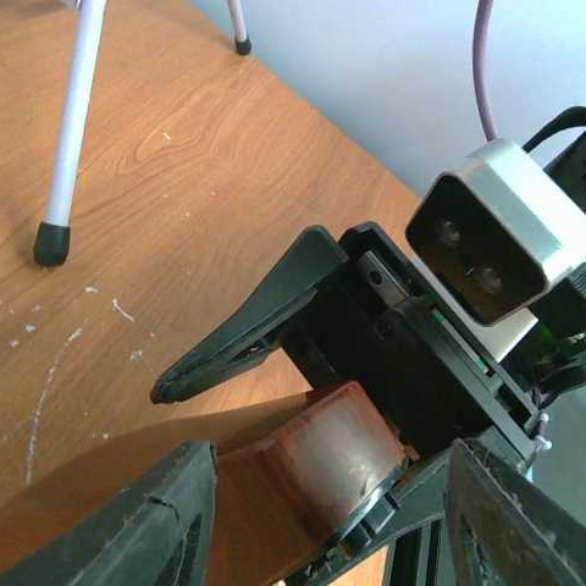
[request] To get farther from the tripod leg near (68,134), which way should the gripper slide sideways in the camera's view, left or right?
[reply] right
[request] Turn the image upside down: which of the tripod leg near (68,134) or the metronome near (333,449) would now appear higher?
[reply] the metronome
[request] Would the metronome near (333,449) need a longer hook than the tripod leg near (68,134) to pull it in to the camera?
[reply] no
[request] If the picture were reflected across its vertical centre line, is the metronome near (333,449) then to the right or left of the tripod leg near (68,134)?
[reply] left
